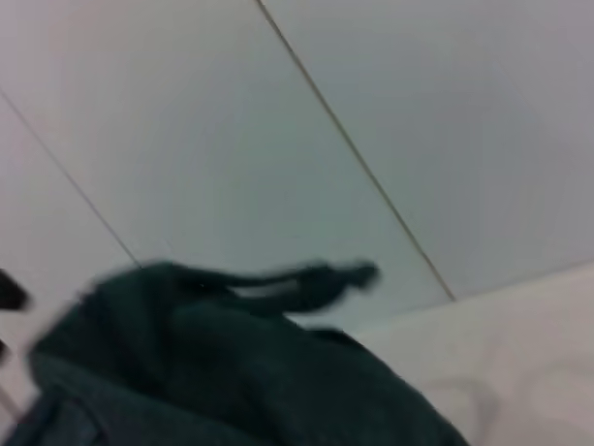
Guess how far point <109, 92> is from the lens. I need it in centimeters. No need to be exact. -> Approximately 59 cm.
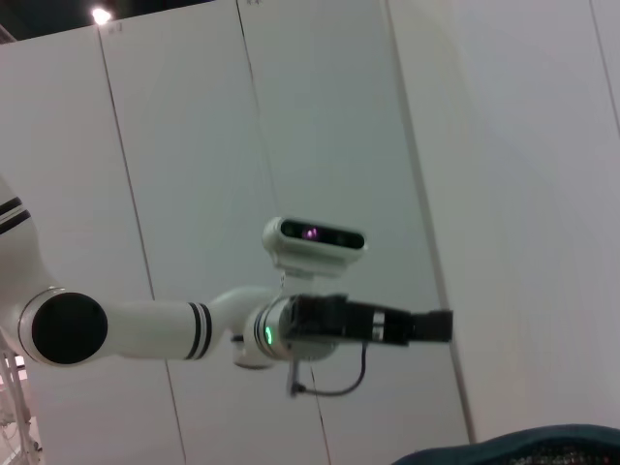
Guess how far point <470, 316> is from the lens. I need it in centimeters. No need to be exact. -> Approximately 123 cm.
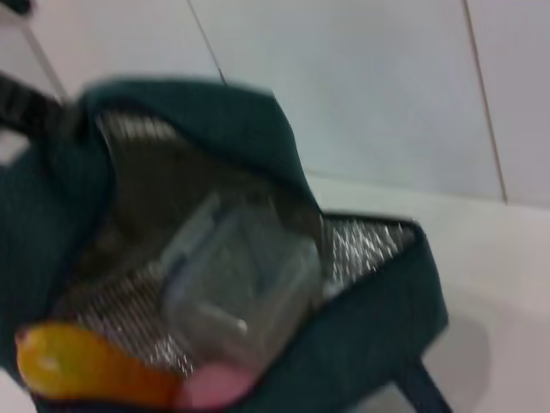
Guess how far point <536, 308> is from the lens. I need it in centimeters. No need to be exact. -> Approximately 39 cm.
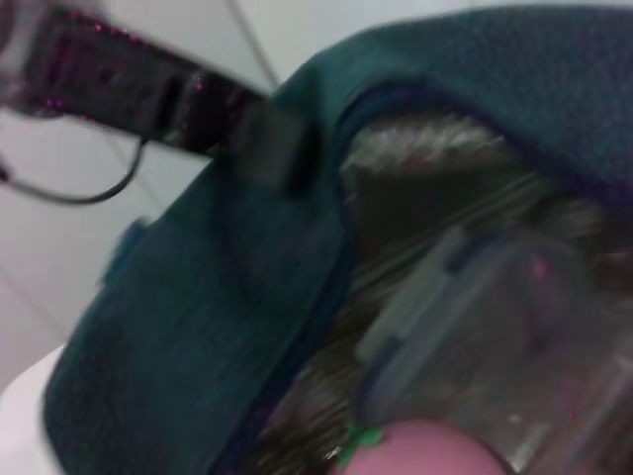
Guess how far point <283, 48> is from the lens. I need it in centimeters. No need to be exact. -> Approximately 101 cm.
